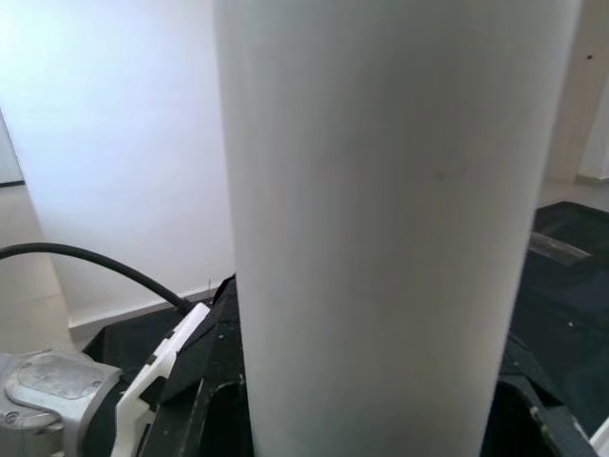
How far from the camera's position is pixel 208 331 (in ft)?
0.229

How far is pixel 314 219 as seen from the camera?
1.98 inches

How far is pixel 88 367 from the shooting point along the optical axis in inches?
8.95

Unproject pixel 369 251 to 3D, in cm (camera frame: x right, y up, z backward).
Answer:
(0.8, -0.4, -5.0)

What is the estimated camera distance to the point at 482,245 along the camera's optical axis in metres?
0.051

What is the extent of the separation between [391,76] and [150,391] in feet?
0.536

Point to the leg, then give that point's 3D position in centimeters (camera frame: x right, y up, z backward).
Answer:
(380,191), at (0.9, 0.4, -4.7)

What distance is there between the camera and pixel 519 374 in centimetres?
6.5

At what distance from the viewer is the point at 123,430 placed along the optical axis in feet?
0.505

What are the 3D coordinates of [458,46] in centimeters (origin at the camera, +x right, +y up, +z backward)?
(1.6, 1.9, -4.2)

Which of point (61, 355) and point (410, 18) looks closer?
point (410, 18)

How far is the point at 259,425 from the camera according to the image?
61 millimetres

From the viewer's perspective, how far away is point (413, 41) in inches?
1.62

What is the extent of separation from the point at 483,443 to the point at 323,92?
6.2 centimetres
